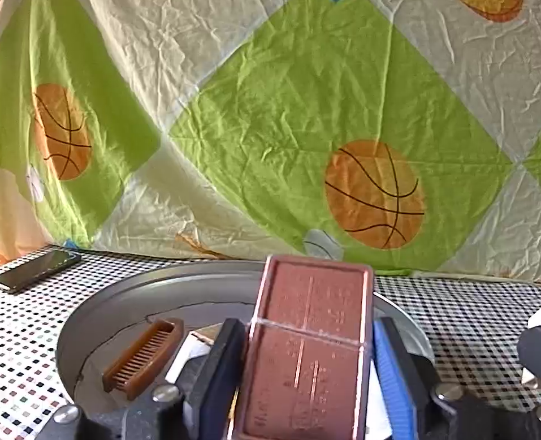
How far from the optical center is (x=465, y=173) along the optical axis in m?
0.464

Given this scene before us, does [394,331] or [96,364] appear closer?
[394,331]

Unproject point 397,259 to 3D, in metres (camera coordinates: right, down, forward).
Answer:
(0.199, 0.062, 0.515)

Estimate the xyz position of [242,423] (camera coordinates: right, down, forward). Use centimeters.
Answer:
(-1.0, 6.1, 9.2)

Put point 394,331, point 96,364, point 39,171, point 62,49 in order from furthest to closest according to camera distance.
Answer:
1. point 39,171
2. point 62,49
3. point 96,364
4. point 394,331

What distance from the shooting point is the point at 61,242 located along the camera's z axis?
54.4cm

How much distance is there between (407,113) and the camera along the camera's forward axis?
454 millimetres

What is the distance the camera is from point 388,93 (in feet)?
1.475

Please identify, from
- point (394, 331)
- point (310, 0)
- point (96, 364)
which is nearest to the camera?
point (394, 331)

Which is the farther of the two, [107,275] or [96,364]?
[107,275]

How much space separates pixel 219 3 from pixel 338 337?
499 mm

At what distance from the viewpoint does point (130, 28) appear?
0.453 m

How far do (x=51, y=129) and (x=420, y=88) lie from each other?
1.933 feet

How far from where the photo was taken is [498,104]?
1.429 ft

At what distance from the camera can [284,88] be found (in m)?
0.460

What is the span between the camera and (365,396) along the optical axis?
0.098 m

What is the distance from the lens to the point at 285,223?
20.58 inches

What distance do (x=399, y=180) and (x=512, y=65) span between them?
288mm

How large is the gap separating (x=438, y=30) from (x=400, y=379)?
0.523 m

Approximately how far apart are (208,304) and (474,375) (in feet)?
0.941

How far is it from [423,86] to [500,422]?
0.485 metres

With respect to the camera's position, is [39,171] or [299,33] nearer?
[299,33]

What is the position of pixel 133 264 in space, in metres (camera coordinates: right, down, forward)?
(-0.219, 0.069, 0.518)
